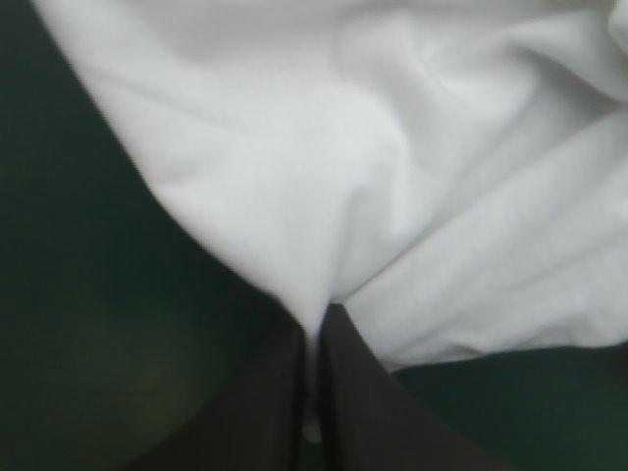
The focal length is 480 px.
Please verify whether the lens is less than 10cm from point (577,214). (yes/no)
No.

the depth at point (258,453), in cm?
6.1cm.

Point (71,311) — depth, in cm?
13.4cm.

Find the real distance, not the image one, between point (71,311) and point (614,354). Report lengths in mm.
154mm.

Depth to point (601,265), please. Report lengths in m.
0.136m.

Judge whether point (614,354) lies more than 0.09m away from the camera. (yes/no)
Yes.

